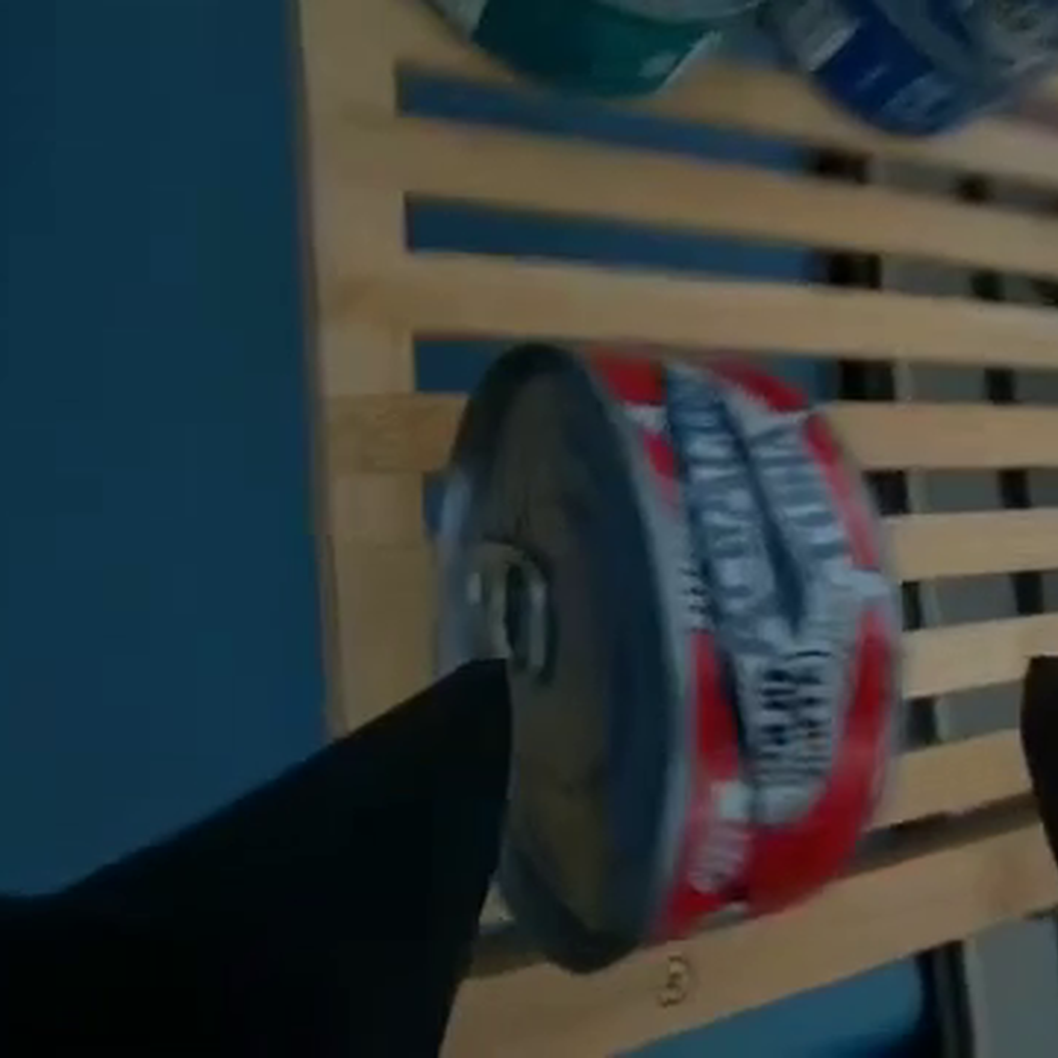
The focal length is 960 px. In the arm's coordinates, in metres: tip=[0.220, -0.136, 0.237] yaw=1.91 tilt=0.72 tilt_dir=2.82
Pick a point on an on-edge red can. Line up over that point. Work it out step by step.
On-edge red can: pixel (686, 677)
Spot straight below the gripper: (767, 699)
Offset right in the picture ≈ -0.013 m
Offset up in the picture ≈ 0.002 m
Picture right, in the arm's axes = (cos(yaw), sin(yaw)) = (cos(1.91), sin(1.91)) = (-0.333, 0.943)
Picture up, in the arm's axes = (-sin(yaw), cos(yaw)) = (-0.943, -0.333)
Move = offset right · picture right + offset up · picture up = -0.013 · (-0.333, 0.943) + 0.002 · (-0.943, -0.333) = (0.002, -0.013) m
New position = tip + move = (0.220, -0.136) + (0.002, -0.013) = (0.222, -0.149) m
Distance to move = √(0.002² + (-0.013)²) = 0.013 m
Lined up before the move (within 0.02 m)? 0.013 < 0.02, so yes
